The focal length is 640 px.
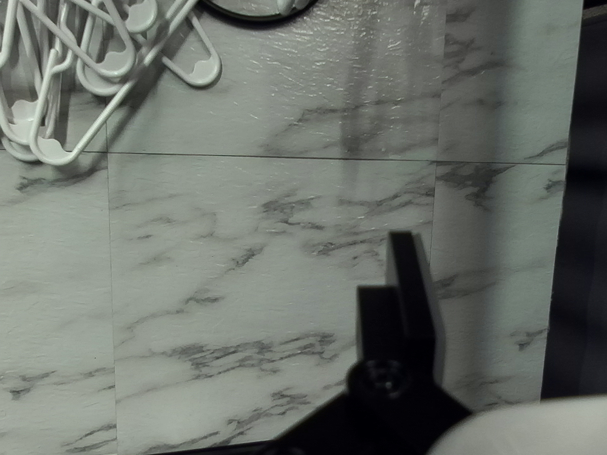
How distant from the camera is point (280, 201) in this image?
603 mm

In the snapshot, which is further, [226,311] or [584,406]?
[226,311]

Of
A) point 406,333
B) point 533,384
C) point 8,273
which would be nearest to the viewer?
point 406,333

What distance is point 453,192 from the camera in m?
0.656

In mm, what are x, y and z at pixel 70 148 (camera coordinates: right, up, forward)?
(-191, 64, 543)

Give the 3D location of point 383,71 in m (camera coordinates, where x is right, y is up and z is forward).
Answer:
(0.076, 0.147, 0.614)

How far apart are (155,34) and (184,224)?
0.161 m

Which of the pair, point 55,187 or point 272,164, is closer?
point 55,187

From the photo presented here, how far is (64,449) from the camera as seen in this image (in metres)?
0.578

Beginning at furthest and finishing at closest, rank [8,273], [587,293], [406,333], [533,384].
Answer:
1. [587,293]
2. [533,384]
3. [8,273]
4. [406,333]

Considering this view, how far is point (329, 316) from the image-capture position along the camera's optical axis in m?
0.634

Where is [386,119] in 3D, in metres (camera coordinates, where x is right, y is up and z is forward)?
(0.081, 0.103, 0.623)

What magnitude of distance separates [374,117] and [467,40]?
0.122 m

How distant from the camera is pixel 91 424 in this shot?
1.908 ft

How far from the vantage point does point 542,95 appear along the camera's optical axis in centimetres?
66.9

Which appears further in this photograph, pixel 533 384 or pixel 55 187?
pixel 533 384

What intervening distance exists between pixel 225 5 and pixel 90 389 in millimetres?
356

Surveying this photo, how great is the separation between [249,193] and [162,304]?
0.418 ft

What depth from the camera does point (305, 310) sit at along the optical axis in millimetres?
626

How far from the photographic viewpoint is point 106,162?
553 mm

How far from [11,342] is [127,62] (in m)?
0.254

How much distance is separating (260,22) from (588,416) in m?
0.541

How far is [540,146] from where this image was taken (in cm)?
67.8
